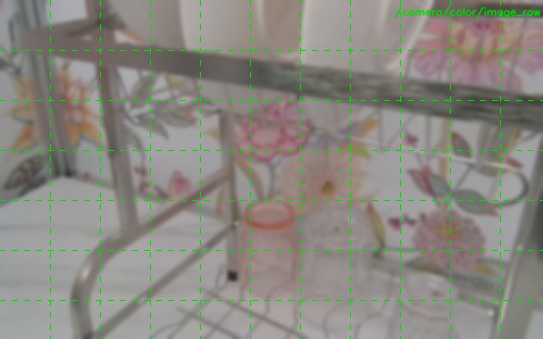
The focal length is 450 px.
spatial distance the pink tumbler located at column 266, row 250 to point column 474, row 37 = 33.9 cm
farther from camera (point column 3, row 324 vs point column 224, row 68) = point column 3, row 324
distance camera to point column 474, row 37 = 54.1 cm
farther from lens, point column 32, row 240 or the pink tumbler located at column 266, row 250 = point column 32, row 240
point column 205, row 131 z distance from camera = 74.6 cm
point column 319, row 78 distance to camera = 18.4 cm
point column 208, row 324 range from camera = 51.8 cm
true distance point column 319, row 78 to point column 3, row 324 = 51.4 cm
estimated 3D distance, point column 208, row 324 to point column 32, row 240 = 33.2 cm
